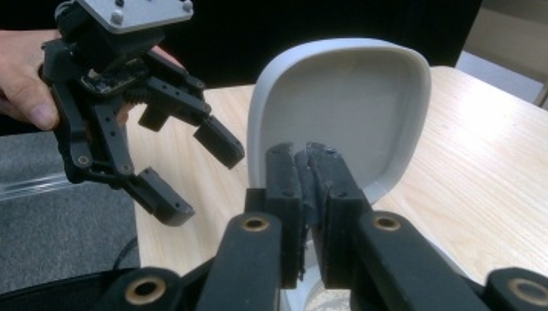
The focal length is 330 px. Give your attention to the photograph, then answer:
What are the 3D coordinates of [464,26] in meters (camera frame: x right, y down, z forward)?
(0.789, -0.533, 1.368)

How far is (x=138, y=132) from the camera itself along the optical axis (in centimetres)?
38.9

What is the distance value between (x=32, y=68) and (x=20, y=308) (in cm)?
33.6

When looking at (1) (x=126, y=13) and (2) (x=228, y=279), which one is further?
(1) (x=126, y=13)

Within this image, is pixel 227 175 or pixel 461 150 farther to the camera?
pixel 461 150

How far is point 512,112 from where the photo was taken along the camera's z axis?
1.653 feet

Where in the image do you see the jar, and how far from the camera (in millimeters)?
[325,305], 226 millimeters

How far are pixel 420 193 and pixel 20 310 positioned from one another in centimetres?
46.6

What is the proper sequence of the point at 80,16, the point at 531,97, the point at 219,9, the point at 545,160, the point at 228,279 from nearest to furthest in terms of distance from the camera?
the point at 228,279 → the point at 80,16 → the point at 545,160 → the point at 219,9 → the point at 531,97

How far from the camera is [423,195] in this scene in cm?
33.4

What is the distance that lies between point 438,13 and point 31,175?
69.62 inches

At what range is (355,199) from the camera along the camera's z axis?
76 millimetres

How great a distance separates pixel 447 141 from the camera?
422mm

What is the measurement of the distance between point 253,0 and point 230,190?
881 mm

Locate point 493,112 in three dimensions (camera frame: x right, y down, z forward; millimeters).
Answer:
(330, -64, 500)

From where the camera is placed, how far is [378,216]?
71mm

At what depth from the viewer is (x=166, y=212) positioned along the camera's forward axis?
199mm

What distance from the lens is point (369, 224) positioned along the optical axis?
0.226 ft
